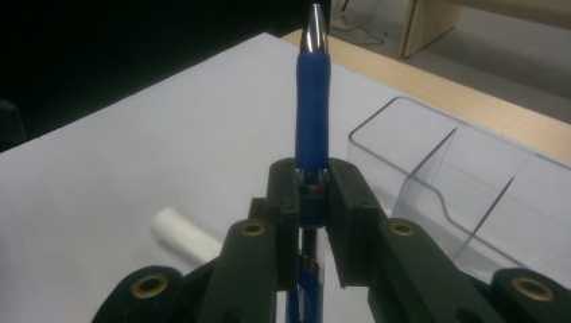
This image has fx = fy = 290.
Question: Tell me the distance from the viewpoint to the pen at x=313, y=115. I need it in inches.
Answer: 3.2 inches

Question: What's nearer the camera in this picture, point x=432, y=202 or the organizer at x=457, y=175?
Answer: point x=432, y=202

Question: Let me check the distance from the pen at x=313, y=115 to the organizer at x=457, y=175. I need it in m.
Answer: 0.171 metres

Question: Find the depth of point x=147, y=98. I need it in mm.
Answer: 405 millimetres

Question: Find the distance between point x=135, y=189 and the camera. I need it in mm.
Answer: 297 millimetres

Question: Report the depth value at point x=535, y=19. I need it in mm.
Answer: 1226 millimetres

